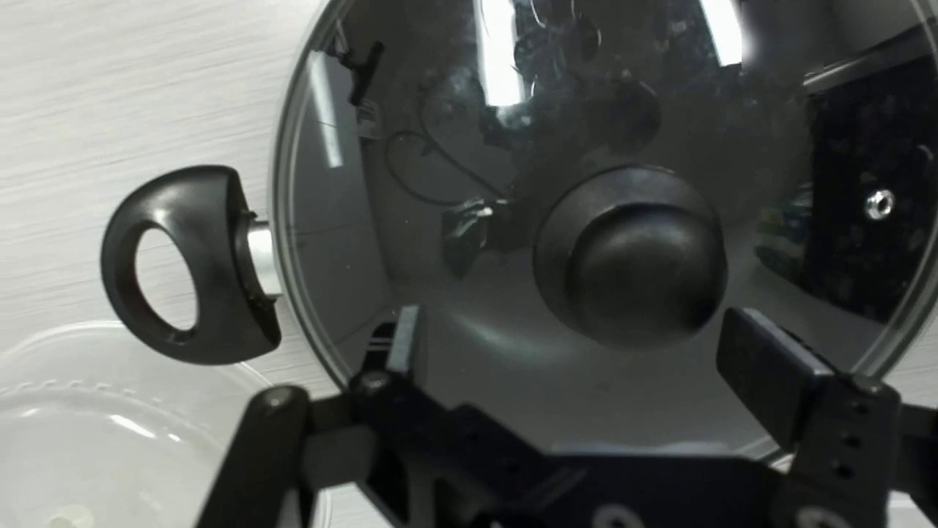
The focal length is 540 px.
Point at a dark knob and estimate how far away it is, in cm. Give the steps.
Position in the image: (648, 270)
Edge pixels: (534, 274), (723, 243)
Apparent size = √((723 - 534)² + (274 - 243)²) = 192 px
True size ≈ 5.5 cm
Depth = focal length · true size / apparent size = 540 · 5.5 / 192 = 15.5 cm
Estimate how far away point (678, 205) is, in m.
0.150
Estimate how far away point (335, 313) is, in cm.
22.6
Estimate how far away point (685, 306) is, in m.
0.153
